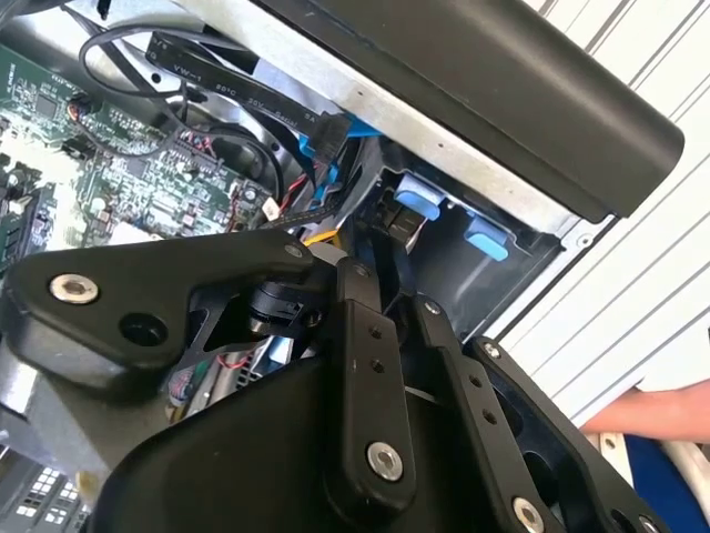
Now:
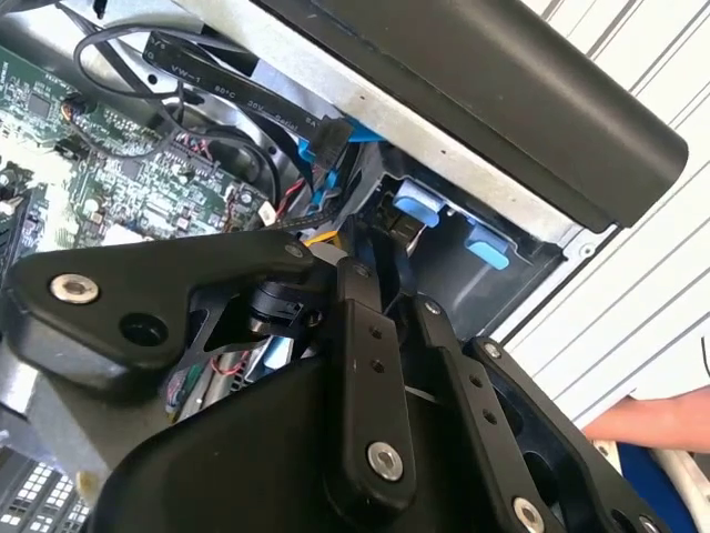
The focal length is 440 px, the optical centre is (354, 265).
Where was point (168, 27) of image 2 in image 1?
[170, 27]
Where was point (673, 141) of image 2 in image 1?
[672, 133]
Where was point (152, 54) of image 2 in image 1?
[155, 54]
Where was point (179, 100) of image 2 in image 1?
[182, 98]
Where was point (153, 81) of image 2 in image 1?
[157, 80]
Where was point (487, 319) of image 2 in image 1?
[488, 310]
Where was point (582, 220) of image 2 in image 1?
[580, 211]
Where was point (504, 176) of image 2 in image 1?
[501, 168]
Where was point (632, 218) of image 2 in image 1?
[629, 208]
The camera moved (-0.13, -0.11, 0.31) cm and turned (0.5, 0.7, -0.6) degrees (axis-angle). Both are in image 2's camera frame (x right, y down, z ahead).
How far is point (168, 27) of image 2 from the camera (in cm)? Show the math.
Match in image 1: (170, 27)
Lens distortion: small
Corrected for the turn = (170, 27) rotated by (-0.5, -0.7, 0.6) degrees = (167, 29)
Shift in y = 29 − 27 = 2 px, too small to triangulate
Depth by eye ≈ 16.9 cm
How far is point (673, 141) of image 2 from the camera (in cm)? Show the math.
Match in image 1: (672, 133)
Lens distortion: small
Corrected for the turn = (672, 133) rotated by (-0.5, -0.7, 0.6) degrees = (664, 142)
Shift in x = 664 − 673 = -9 px, too small to triangulate
Depth by eye ≈ 13.3 cm
